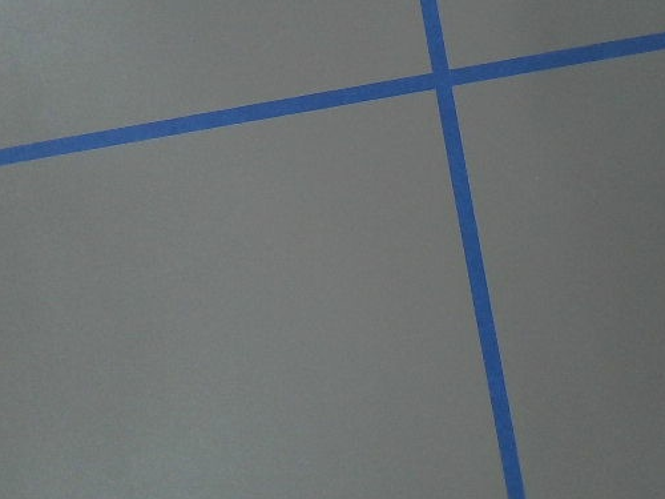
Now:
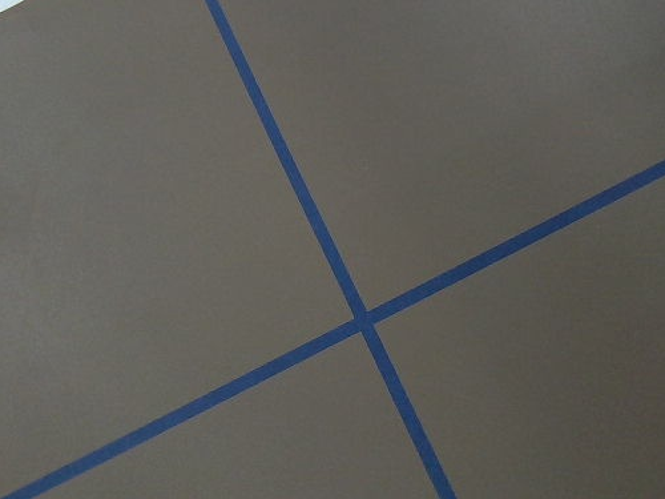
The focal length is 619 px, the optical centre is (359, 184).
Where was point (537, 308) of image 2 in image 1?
[641, 121]
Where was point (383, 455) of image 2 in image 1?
[423, 224]
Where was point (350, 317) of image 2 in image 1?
[428, 70]
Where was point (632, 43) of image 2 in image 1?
out of view
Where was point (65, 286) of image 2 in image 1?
out of view
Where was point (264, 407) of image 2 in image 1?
[304, 139]
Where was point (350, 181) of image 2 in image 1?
out of view
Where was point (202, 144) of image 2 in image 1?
out of view
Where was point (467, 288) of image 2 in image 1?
[571, 76]
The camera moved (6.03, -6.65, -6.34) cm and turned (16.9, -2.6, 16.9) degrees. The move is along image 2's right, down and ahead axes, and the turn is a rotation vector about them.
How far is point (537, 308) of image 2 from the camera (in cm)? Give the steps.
In image 1: (641, 121)
Lens distortion: small
Without the rotation = (641, 121) rotated by (-16.9, 2.6, -16.9) degrees = (669, 217)
Disparity in x = 669 - 537 = 132 px
Pixels from centre = 669 - 359 = 310 px
Depth = (focal length × move right - pixels from centre × move ahead) / disparity = (619 × 6.03 - 310 × (-6.34)) / 132 = (3732.57 - (-1965.4)) / 132 = 5697.97 / 132 = 43.2 cm
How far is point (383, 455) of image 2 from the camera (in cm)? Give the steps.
In image 1: (423, 224)
Lens distortion: small
Without the rotation = (423, 224) rotated by (-16.9, 2.6, -16.9) degrees = (494, 388)
Disparity in x = 494 - 383 = 111 px
Pixels from centre = 494 - 359 = 135 px
Depth = (focal length × move right - pixels from centre × move ahead) / disparity = (619 × 6.03 - 135 × (-6.34)) / 111 = (3732.57 - (-855.9)) / 111 = 4588.47 / 111 = 41.3 cm
